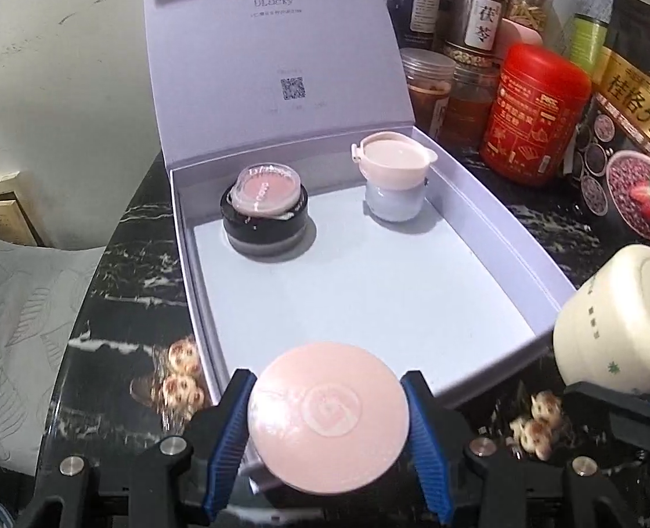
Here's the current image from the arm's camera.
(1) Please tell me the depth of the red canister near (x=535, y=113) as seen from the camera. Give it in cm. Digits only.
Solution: 29.3
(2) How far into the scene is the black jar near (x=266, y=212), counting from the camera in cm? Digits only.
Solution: 24.7
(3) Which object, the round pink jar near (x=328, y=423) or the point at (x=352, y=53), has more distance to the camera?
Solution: point at (x=352, y=53)
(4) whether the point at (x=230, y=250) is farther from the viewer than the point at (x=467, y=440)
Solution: Yes
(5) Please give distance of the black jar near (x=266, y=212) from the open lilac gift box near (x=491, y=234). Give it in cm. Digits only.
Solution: 16.9
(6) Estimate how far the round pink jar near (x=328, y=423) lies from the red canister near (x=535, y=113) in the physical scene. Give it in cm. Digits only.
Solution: 35.3
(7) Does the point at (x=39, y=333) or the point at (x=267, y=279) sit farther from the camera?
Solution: point at (x=39, y=333)
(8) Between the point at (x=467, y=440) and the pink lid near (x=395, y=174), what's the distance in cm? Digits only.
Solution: 21.1
